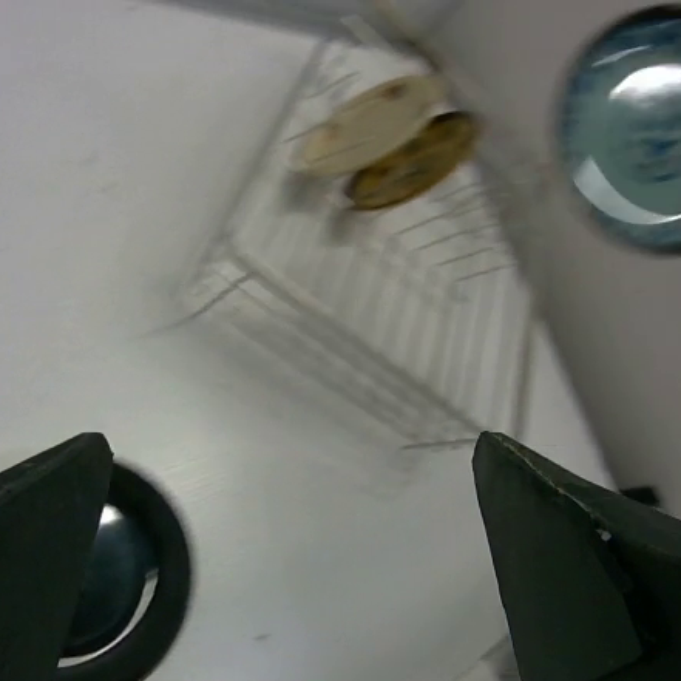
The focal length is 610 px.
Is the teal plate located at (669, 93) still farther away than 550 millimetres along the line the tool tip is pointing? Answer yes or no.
No.

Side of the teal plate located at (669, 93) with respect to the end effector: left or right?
From what I can see, right.

